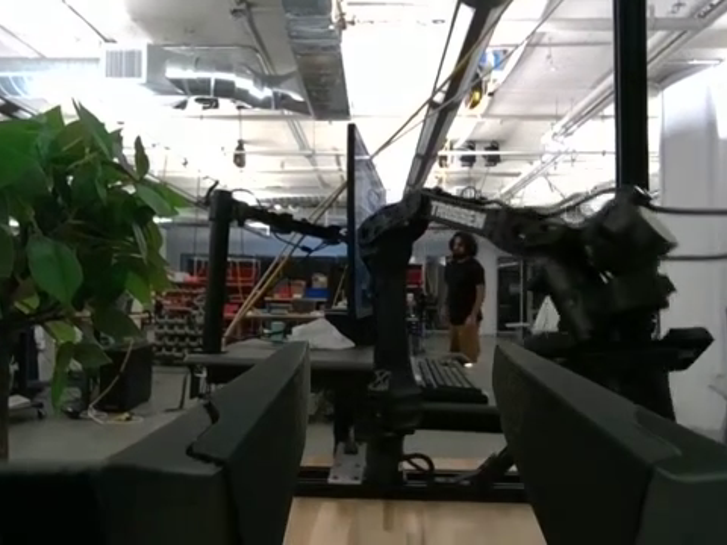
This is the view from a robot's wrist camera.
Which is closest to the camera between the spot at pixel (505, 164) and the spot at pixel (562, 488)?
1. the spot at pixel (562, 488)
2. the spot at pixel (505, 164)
1

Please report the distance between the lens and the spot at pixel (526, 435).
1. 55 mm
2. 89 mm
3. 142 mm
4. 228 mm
2

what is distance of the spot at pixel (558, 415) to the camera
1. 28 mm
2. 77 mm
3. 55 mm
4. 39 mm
2

